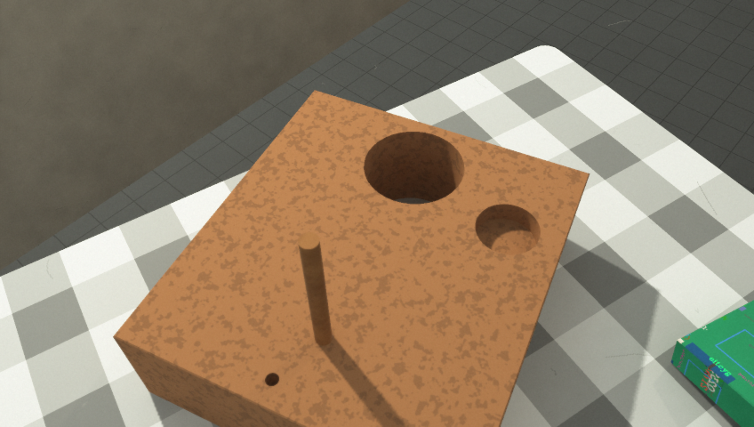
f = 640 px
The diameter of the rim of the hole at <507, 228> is 0.03 m.
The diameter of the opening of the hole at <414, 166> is 0.05 m.
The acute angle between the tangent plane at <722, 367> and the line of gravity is 77°.
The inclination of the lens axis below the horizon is 50°.
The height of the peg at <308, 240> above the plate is 0.06 m.
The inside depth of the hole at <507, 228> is 0.01 m.
